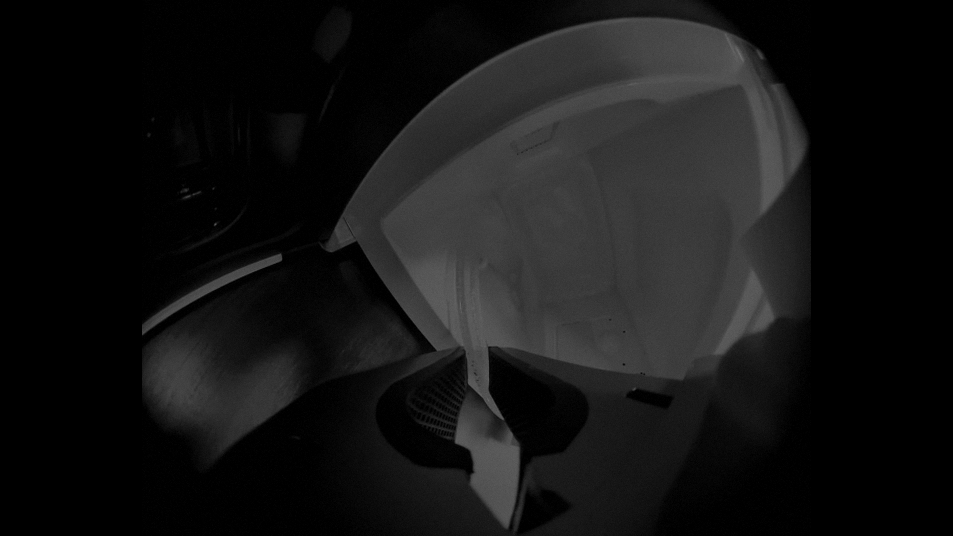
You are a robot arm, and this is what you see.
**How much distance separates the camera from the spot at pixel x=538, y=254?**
0.322 m, roughly.

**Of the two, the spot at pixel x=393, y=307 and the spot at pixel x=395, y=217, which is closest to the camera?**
The spot at pixel x=395, y=217 is nearer.

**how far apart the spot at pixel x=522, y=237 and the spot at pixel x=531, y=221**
Roughly 0.036 m in a straight line.

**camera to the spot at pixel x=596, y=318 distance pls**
That's 0.247 m.

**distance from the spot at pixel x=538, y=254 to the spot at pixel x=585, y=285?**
Estimated: 0.124 m.

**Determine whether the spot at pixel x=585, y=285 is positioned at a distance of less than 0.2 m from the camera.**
no

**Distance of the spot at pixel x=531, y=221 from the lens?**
0.297 m or so.

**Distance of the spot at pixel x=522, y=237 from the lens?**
Somewhere near 0.316 m.

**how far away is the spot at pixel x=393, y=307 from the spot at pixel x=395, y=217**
Best guess: 0.073 m.

